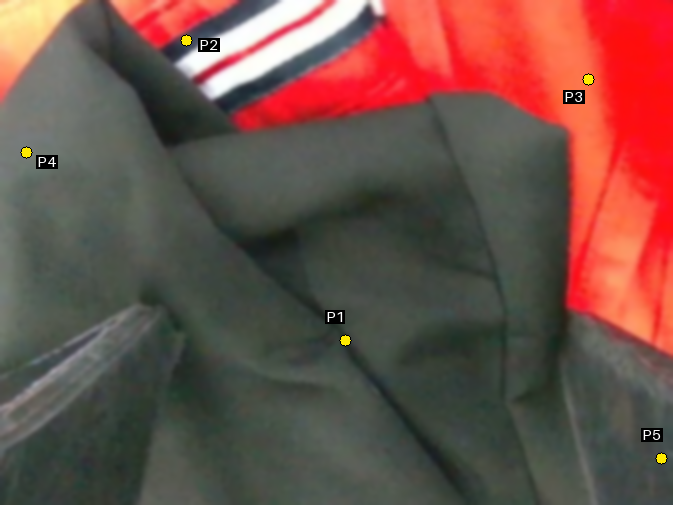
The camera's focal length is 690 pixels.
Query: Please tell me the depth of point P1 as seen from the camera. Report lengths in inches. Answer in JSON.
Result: {"answer_in": 5.3}
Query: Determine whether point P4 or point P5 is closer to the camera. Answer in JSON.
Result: {"answer": "point P5"}
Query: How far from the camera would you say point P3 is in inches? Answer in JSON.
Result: {"answer_in": 5.9}
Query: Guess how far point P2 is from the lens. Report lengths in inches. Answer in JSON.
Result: {"answer_in": 5.5}
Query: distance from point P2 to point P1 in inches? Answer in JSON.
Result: {"answer_in": 2.7}
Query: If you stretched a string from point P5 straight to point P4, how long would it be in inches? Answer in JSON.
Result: {"answer_in": 4.8}
